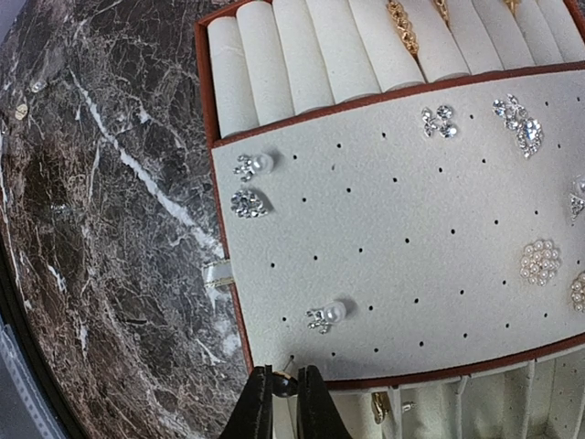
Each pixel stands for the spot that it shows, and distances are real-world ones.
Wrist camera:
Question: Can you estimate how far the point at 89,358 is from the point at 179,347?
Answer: 9.3 centimetres.

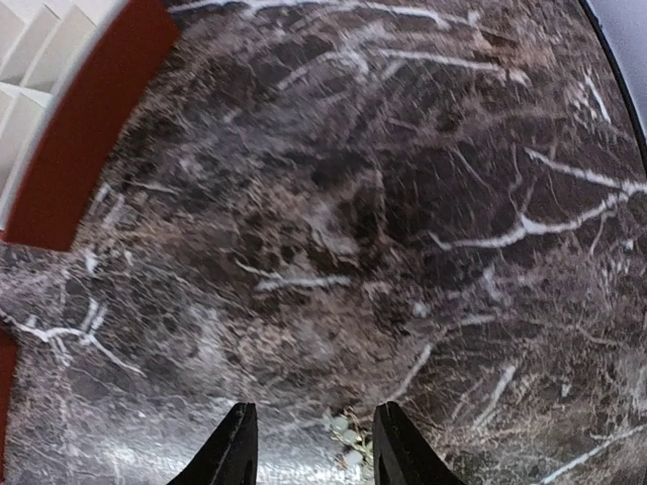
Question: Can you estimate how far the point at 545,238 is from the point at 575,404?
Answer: 10.7 centimetres.

